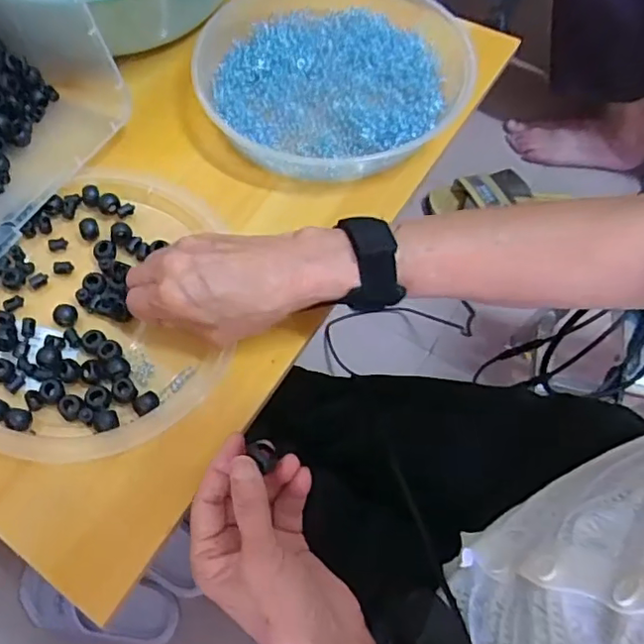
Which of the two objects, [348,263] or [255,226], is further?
[255,226]

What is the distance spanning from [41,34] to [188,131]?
0.148m

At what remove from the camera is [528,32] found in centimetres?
140.7

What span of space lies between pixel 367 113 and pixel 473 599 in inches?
14.87

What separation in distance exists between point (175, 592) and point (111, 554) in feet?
1.628

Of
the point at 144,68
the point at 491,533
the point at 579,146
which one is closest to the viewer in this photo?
the point at 491,533

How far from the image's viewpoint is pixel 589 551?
1.102ft

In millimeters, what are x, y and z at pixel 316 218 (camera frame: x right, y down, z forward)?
(-10, -82, 458)

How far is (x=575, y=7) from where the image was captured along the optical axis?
0.948 m

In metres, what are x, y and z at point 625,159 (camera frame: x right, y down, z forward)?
(0.496, -0.276, 1.088)

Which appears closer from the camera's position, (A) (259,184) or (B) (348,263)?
(B) (348,263)

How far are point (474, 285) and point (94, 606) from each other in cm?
29.4

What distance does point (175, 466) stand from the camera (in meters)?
0.346

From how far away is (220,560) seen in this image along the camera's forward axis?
0.294 meters

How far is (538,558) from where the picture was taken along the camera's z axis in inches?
13.65

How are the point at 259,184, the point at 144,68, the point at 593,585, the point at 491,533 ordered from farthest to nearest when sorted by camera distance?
the point at 144,68 > the point at 259,184 > the point at 491,533 > the point at 593,585

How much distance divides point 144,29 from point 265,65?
0.117m

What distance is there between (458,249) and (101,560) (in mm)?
285

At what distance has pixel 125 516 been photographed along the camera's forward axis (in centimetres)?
33.5

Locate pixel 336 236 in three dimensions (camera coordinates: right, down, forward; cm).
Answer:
(0.4, -5.2, 35.2)

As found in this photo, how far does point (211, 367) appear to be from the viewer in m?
0.379

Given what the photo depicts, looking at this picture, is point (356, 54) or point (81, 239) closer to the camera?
point (81, 239)

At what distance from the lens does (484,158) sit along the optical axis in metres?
1.187
